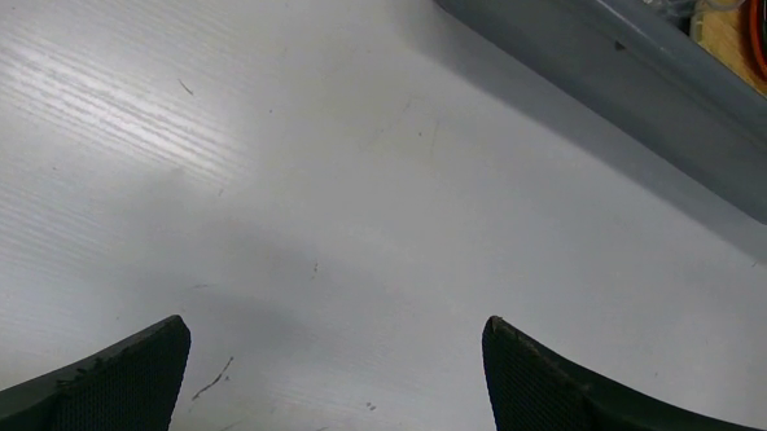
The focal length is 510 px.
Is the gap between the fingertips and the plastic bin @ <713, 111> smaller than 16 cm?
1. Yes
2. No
2
